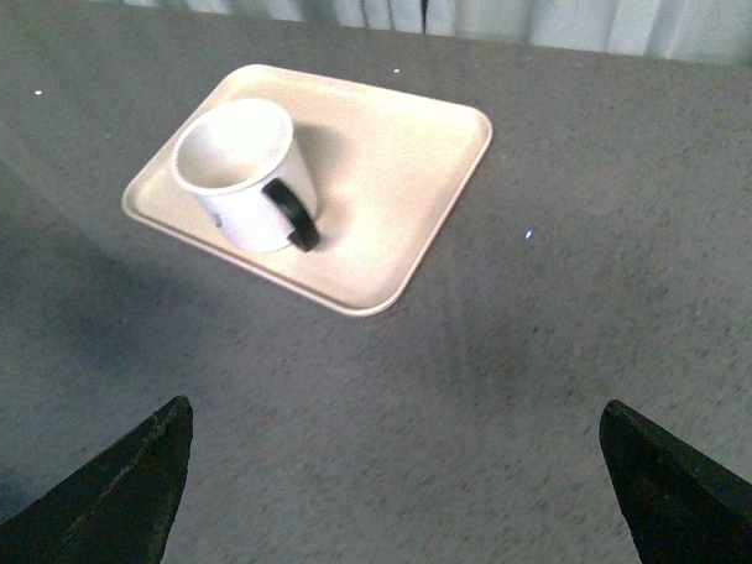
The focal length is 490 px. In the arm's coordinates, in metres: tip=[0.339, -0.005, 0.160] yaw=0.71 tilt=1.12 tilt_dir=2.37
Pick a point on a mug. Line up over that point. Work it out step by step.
Mug: pixel (236, 157)
Spot straight below the gripper: (434, 554)
Error right in the image ≈ -0.136 m
Error up in the image ≈ 0.283 m
Image right, in the arm's axes = (cos(yaw), sin(yaw)) = (cos(0.71), sin(0.71)) = (0.758, 0.652)
Image up, in the arm's axes = (-sin(yaw), cos(yaw)) = (-0.652, 0.758)
Move = error right * image right + error up * image up = -0.136 * (0.758, 0.652) + 0.283 * (-0.652, 0.758) = (-0.288, 0.126) m
New position = tip + move = (0.339, -0.005) + (-0.288, 0.126) = (0.051, 0.121) m
Distance to move = sqrt((-0.288)^2 + 0.126^2) = 0.314 m
Already lined up (within 0.02 m)? 0.314 >= 0.02, so no
